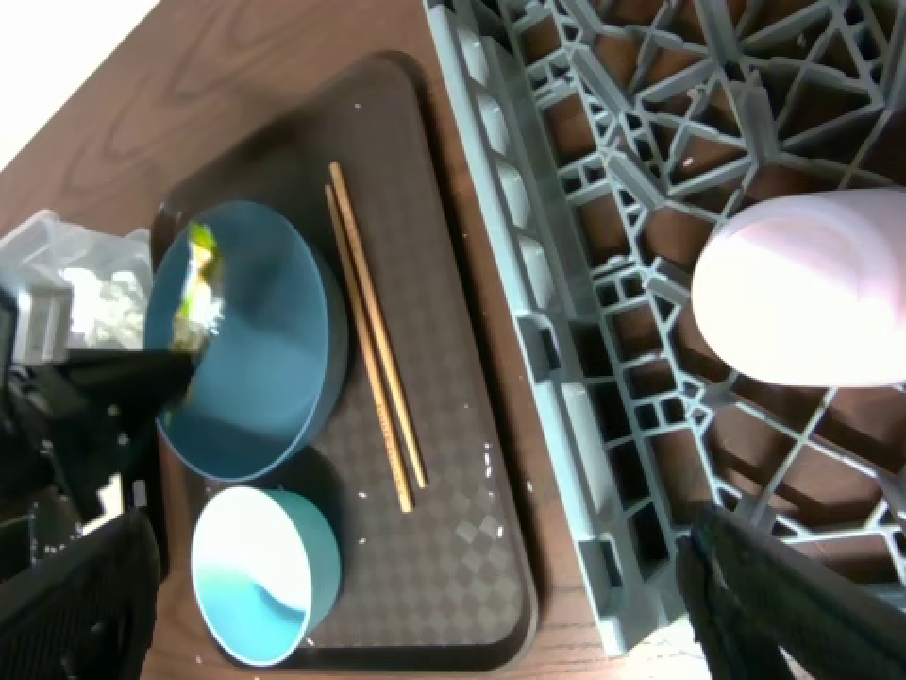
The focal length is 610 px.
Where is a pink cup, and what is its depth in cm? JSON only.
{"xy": [848, 280], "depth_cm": 16.6}
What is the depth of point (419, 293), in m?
0.406
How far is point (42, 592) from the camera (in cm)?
6.8
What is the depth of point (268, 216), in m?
0.434
